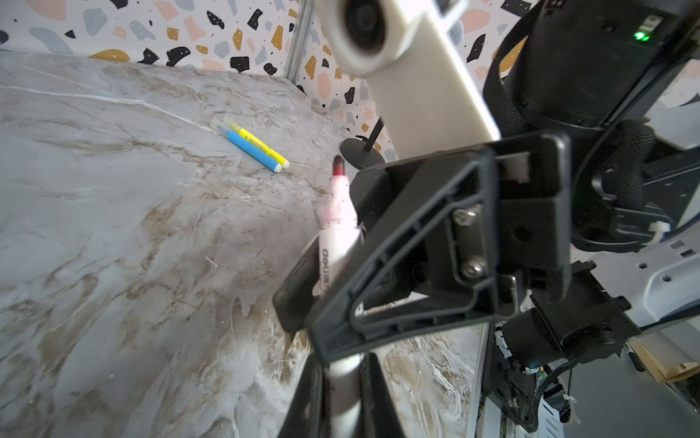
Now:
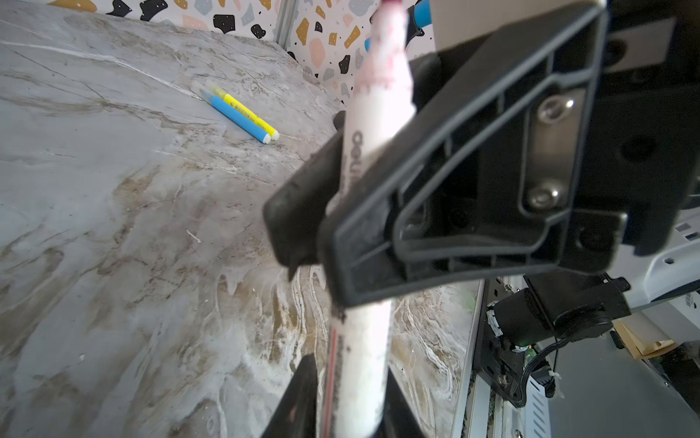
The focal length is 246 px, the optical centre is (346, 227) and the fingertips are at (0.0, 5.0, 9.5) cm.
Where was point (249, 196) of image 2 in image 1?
[261, 222]
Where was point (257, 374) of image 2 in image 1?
[269, 393]
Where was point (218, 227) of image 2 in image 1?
[234, 252]
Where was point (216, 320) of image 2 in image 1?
[231, 340]
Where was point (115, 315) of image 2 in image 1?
[141, 336]
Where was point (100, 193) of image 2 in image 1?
[130, 224]
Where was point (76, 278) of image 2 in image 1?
[108, 302]
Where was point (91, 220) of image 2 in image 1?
[122, 248]
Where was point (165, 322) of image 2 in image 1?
[185, 342]
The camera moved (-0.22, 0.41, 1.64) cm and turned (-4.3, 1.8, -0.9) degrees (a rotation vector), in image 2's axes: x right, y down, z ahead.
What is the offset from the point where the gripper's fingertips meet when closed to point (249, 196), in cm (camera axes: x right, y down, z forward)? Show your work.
In image 1: (261, 222)
Lens distortion: small
Corrected for the turn = (261, 222) rotated by (4.3, -1.8, 0.9) degrees = (252, 202)
Parallax in y = 202 - 196 = 6 px, too small to triangulate
Depth by eye ≈ 30.2 cm
Right of the camera ≈ -11.9 cm
Down from the camera ≈ -3.5 cm
From the fingertips = (right, down, depth) - fingertips = (-11.9, -3.5, 30.2) - (0.0, 5.0, 9.5) = (-11.9, -8.5, 20.7) cm
Between the fingers? no
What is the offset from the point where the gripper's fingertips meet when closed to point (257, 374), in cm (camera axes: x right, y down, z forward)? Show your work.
In image 1: (269, 393)
Lens distortion: small
Corrected for the turn = (269, 393) rotated by (4.3, -1.8, 0.9) degrees = (262, 368)
Parallax in y = 368 - 374 = -6 px, too small to triangulate
Depth by eye ≈ 19.7 cm
Right of the camera ≈ -7.1 cm
Down from the camera ≈ 11.0 cm
From the fingertips = (right, down, depth) - fingertips = (-7.1, 11.0, 19.7) - (0.0, 5.0, 9.5) = (-7.1, 6.0, 10.2) cm
Between the fingers? no
